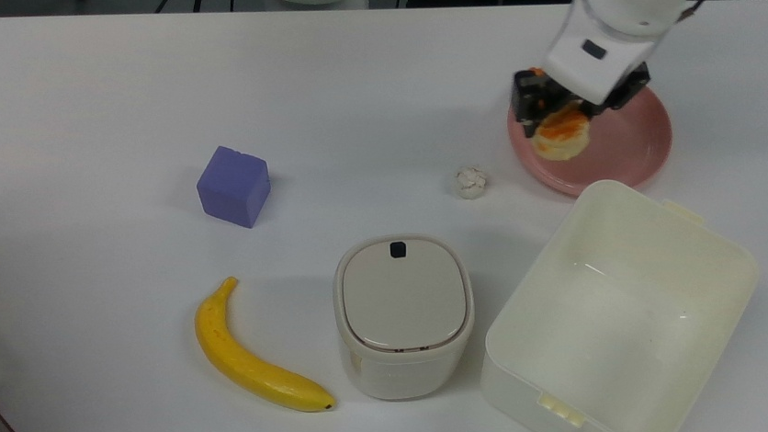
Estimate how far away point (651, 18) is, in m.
0.679
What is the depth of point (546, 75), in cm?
81.6
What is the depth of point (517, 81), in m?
0.827
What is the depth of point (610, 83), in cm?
70.3
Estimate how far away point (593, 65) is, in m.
0.703
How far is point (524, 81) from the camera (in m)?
0.816
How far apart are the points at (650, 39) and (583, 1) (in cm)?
6.7
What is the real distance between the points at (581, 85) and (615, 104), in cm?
18.6
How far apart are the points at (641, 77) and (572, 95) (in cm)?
7.7
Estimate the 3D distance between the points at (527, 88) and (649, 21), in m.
0.153
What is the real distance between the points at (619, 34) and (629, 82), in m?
0.154
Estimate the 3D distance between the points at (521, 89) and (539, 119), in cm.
6.5
